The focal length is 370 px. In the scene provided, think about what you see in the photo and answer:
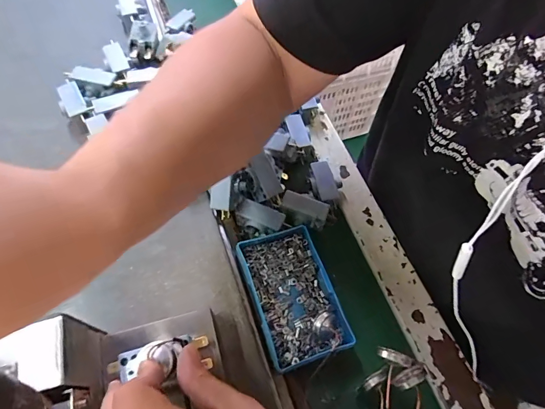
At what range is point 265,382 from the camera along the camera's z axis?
0.280 metres

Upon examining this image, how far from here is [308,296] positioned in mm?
334

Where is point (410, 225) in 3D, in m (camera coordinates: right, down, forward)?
(0.135, 0.020, 0.359)

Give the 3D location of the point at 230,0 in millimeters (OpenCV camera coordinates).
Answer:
(-78, -379, 679)

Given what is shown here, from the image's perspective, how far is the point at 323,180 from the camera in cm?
37.6

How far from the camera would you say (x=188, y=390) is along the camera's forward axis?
0.212 meters

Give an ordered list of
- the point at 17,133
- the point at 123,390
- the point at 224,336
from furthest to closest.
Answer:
the point at 17,133
the point at 224,336
the point at 123,390

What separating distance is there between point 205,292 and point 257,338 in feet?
0.190

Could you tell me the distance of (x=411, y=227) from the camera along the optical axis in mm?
358

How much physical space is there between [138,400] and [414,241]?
0.901ft

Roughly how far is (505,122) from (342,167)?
0.194 metres

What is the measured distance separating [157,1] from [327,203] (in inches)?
15.84

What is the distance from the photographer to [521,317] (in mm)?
262

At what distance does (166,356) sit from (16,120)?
31.2cm

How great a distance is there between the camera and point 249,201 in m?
0.356

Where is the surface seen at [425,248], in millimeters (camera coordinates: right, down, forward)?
(146, 42, 348)

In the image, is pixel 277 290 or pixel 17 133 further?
pixel 17 133

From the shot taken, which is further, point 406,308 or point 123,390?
point 406,308

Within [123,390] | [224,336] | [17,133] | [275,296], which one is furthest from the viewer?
[17,133]

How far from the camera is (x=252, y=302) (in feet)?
1.031

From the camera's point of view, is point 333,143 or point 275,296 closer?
point 275,296

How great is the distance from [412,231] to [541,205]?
5.84 inches

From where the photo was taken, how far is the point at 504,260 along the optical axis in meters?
0.269
